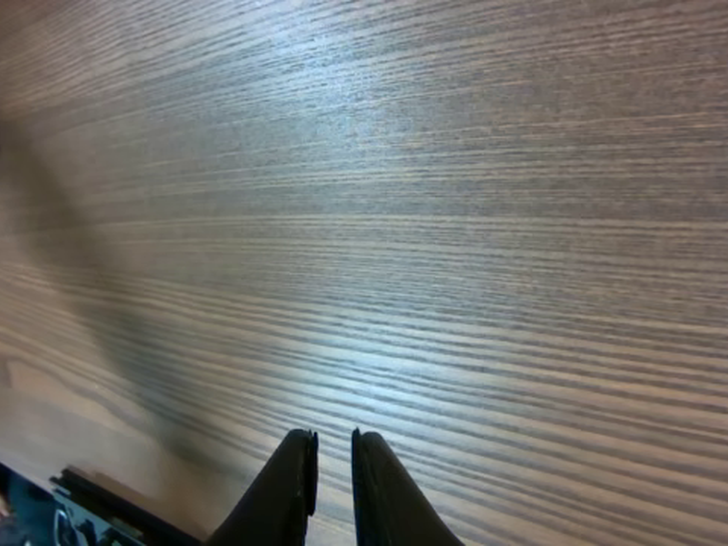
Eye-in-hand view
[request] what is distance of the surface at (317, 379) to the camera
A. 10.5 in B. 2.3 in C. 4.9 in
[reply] A.
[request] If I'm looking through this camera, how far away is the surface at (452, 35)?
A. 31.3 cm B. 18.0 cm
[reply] B.
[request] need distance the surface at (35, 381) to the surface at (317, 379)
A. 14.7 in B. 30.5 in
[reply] A.
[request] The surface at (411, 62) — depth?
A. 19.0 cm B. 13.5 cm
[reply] A.
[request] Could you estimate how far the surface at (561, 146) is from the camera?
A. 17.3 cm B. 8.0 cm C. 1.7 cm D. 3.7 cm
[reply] A.
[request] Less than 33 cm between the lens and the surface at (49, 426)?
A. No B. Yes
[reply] A.
